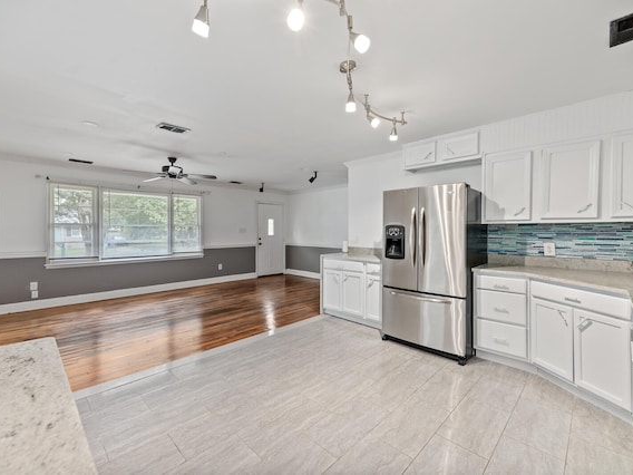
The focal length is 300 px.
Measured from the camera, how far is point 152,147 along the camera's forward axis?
4.07 metres

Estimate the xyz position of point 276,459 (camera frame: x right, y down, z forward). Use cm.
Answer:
(-23, 128, 174)

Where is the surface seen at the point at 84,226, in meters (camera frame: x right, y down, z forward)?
(-4.05, -0.18, 5.18)

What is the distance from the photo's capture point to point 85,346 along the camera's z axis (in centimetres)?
331

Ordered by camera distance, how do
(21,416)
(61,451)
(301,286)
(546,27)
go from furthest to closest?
(301,286), (546,27), (21,416), (61,451)

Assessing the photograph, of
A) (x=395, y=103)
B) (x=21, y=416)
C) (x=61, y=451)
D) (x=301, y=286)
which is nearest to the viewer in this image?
(x=61, y=451)

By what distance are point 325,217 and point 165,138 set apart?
179 inches

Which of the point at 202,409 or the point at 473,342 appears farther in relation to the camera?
the point at 473,342

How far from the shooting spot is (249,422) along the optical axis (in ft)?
6.79

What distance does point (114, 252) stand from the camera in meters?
5.52

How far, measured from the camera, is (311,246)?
7991 millimetres

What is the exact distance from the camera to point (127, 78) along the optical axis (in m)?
2.22

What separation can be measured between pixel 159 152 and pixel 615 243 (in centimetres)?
530

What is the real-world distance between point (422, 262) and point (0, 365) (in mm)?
3130

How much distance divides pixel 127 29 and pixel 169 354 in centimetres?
283

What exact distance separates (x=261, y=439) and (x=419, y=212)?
2.51 metres

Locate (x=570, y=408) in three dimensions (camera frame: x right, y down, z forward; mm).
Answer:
(1850, 1252, 2260)

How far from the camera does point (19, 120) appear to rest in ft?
9.94

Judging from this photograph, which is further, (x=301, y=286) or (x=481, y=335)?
(x=301, y=286)

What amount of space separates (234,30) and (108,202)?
16.4ft

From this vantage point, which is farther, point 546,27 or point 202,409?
point 202,409

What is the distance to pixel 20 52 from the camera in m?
1.88

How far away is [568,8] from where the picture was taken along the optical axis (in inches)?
63.1
